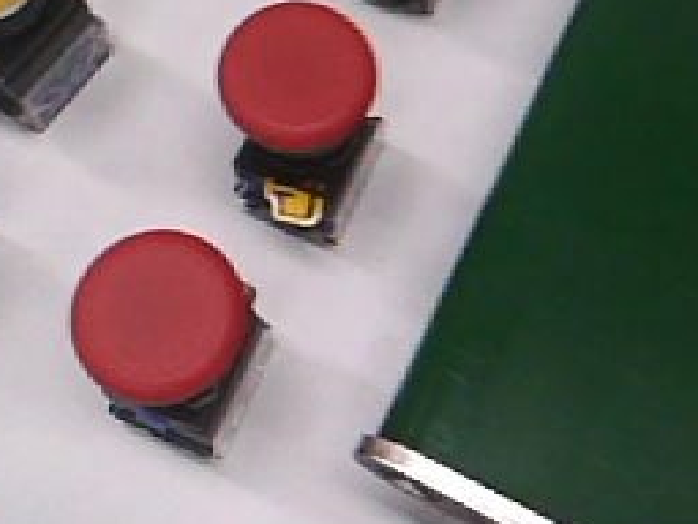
Report the depth value at the red button at (298,77). I need it in metres.
0.312m
open gripper how much for the red button at (298,77) (metres)?
0.036m
